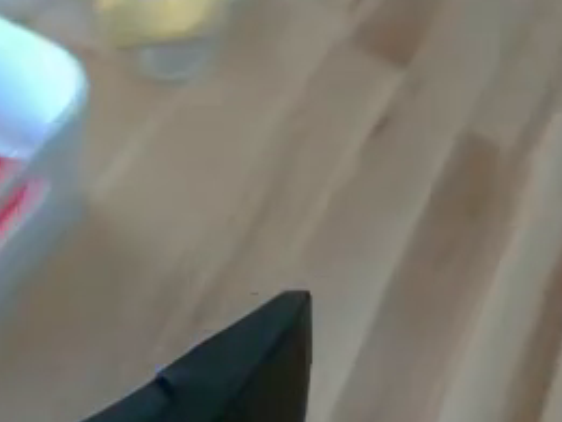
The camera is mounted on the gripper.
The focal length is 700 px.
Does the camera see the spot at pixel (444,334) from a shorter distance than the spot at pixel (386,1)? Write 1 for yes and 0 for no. 1
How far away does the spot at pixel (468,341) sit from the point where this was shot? That's 315mm.
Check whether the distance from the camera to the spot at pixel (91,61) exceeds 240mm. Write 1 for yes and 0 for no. 1
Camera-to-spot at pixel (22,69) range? I'd estimate 287mm.
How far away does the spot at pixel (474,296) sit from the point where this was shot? Approximately 327mm.
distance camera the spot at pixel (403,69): About 395mm from the camera.
